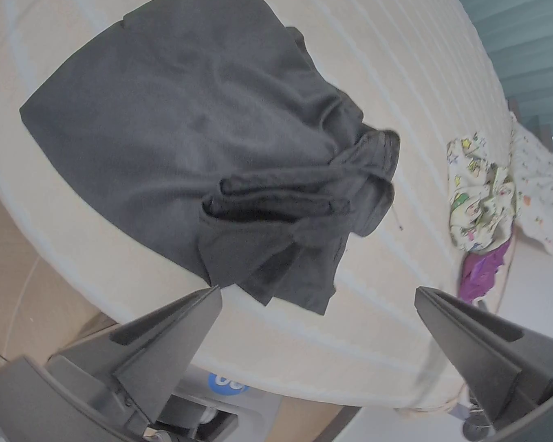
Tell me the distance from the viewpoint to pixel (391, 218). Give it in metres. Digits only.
0.262
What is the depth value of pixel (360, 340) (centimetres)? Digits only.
26.2
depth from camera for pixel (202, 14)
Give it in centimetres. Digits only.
12.7
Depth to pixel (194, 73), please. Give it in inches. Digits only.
5.4
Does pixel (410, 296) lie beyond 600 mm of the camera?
no
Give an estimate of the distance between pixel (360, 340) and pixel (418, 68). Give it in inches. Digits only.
18.2
